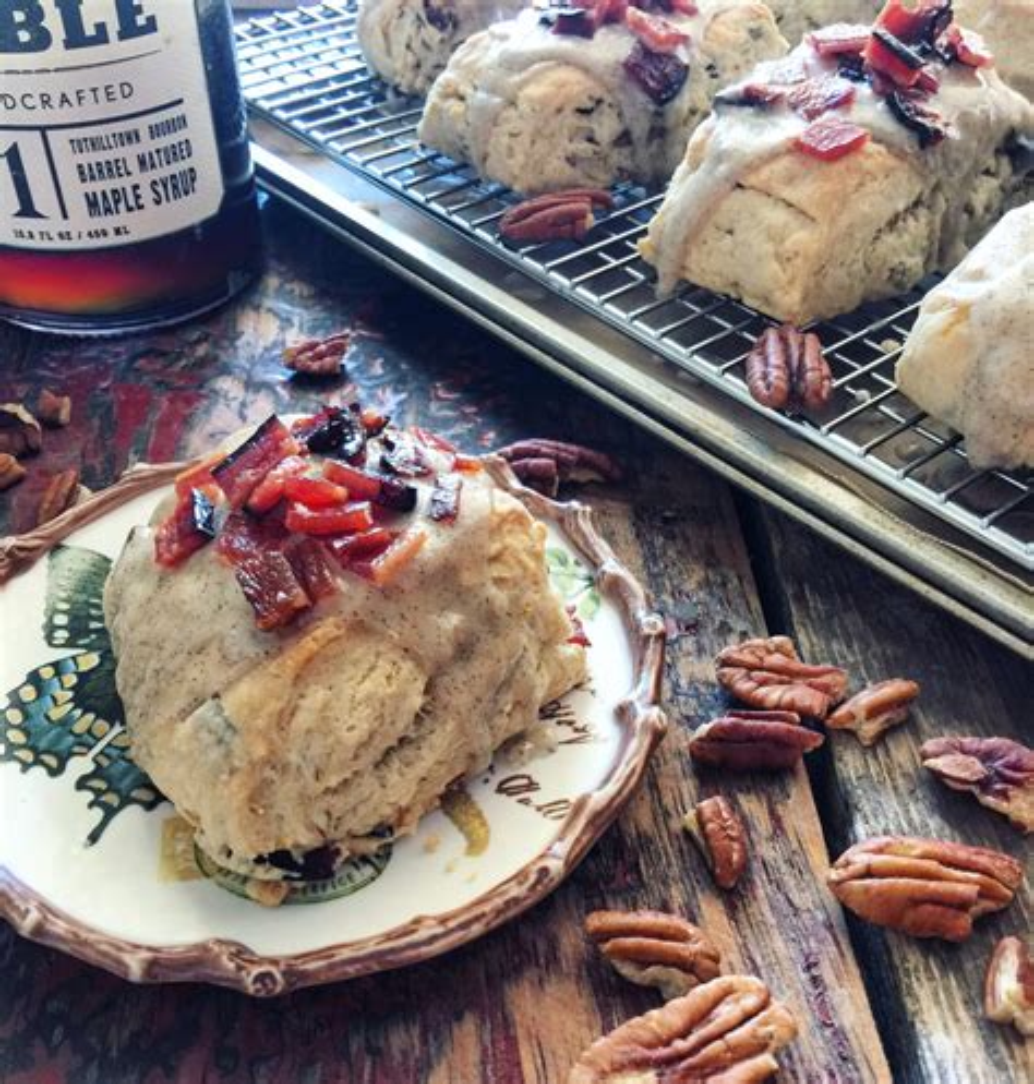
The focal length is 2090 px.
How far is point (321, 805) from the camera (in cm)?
35.8
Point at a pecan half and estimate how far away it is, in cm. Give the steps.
Position in the image: (923, 884)
Endpoints: (830, 880), (1017, 886)
Size in the image = sqrt((1017 - 830)**2 + (886 - 880)**2) = 187 px
Real size ~ 3.3 cm
Distance = focal length * real size / size in the image = 2090 * 3.3 / 187 = 36.9 cm
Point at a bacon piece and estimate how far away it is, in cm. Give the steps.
Position in the image: (254, 461)
Endpoints: (223, 491), (286, 428)
Size in the image = sqrt((286 - 223)**2 + (491 - 428)**2) = 89 px
Real size ~ 1.6 cm
Distance = focal length * real size / size in the image = 2090 * 1.6 / 89 = 37.6 cm
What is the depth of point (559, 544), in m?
0.422
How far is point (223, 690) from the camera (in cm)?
35.8
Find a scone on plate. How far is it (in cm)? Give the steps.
Position in the image: (332, 640)
Endpoints: (158, 784), (507, 491)
Size in the image = sqrt((507 - 158)**2 + (784 - 491)**2) = 456 px
Real size ~ 8.0 cm
Distance = focal length * real size / size in the image = 2090 * 8.0 / 456 = 36.7 cm
